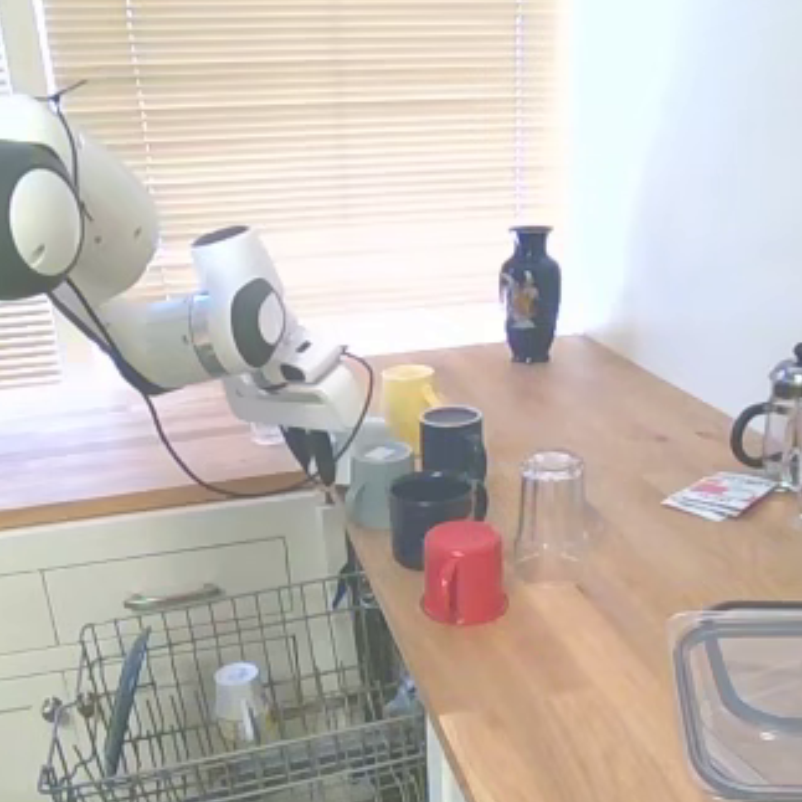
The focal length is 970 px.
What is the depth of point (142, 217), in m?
0.816
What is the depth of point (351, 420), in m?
1.140
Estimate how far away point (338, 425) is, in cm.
114.8
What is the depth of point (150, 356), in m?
1.028
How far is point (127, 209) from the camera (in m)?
0.797
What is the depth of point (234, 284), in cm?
102.4
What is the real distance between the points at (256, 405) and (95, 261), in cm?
42.6
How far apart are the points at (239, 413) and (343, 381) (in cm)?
18.5
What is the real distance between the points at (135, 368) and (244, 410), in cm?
22.2
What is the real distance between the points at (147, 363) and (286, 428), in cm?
23.7
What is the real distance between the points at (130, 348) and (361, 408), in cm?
27.7
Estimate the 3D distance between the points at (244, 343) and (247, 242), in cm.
13.0
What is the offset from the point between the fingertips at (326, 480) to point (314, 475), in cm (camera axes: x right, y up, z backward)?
-1.5, 0.6, 1.1
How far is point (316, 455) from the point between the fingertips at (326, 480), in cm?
5.4
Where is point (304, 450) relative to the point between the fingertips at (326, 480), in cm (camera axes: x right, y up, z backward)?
-2.7, 3.7, 3.1
